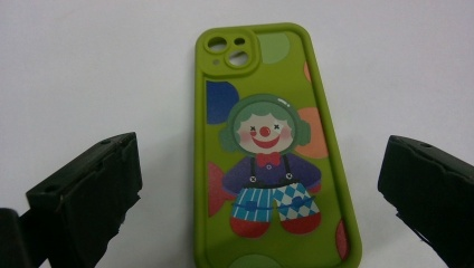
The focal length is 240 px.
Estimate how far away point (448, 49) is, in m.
0.161
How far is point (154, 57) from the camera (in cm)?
16.9
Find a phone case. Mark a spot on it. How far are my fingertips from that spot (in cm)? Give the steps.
Where the fingertips would meet: pixel (257, 150), depth ≈ 11.4 cm
Phone case: pixel (275, 217), depth ≈ 11.5 cm
Ahead = object depth − fingertip depth = 11.5 − 11.4 = 0.1 cm
Right of the fingertips ≈ 0.9 cm
Down from the fingertips ≈ 3.2 cm
Distance = √(ahead² + right² + down²) = √(0.1² + 0.9² + 3.2²) = 3.3 cm
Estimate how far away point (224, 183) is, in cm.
12.3
